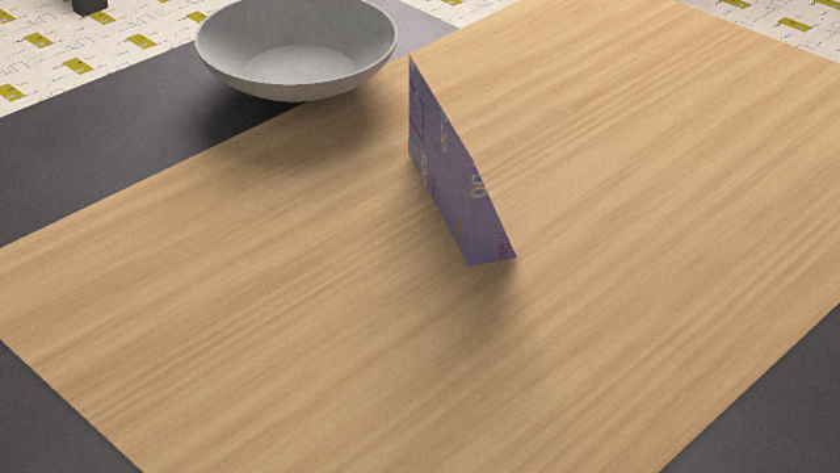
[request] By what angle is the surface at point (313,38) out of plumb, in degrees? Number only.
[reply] 61
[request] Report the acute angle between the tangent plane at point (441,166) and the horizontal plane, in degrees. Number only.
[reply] 90
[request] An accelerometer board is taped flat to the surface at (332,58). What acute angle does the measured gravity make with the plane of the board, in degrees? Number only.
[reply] 90
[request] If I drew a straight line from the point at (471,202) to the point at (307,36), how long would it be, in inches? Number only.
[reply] 10.6
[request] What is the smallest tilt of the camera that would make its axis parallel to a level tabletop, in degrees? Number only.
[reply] 37
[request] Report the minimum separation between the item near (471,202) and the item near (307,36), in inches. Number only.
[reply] 2.0
